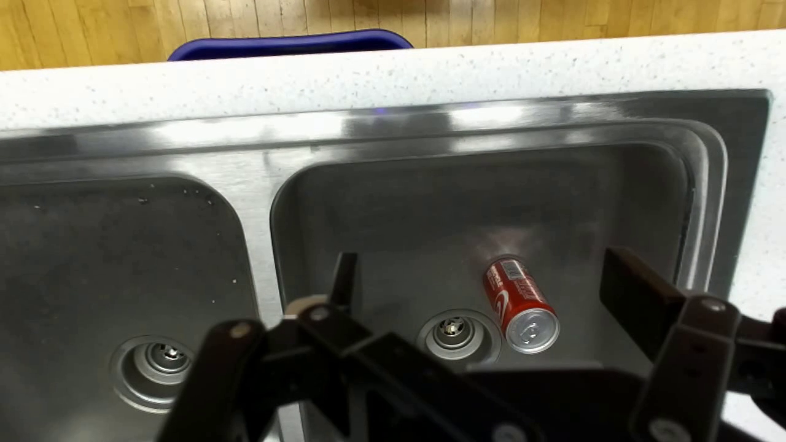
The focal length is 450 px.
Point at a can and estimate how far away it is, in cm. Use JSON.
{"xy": [518, 294], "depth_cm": 46.6}
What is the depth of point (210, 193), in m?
0.352
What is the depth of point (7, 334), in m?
0.510
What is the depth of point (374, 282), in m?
0.527
